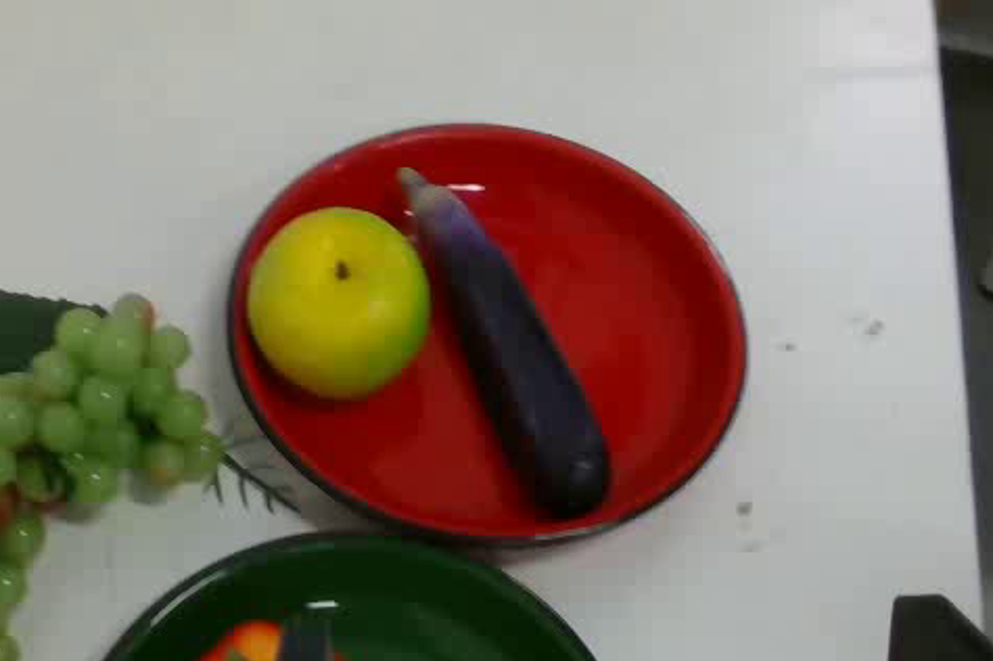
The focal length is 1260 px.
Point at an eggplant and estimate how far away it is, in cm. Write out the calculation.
Position in the image: (534, 396)
Edge pixels: (467, 352), (539, 320)
Apparent span = √((539 − 467)² + (352 − 320)²) = 79 px
Actual span ≈ 3.8 cm
Distance = focal length × actual span ÷ apparent span = 1260 × 3.8 ÷ 79 = 60.6 cm
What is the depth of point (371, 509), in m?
0.53
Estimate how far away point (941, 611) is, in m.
0.17
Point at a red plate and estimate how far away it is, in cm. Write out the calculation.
Position in the image: (626, 281)
Edge pixels: (231, 334), (743, 334)
Apparent span = 743 − 231 = 512 px
Actual span ≈ 23.7 cm
Distance = focal length × actual span ÷ apparent span = 1260 × 23.7 ÷ 512 = 58.3 cm
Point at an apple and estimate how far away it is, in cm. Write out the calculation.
Position in the image: (339, 287)
Edge pixels: (273, 236), (403, 367)
Apparent span = √((403 − 273)² + (367 − 236)²) = 185 px
Actual span ≈ 8.1 cm
Distance = focal length × actual span ÷ apparent span = 1260 × 8.1 ÷ 185 = 55.2 cm
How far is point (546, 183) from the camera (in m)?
0.65
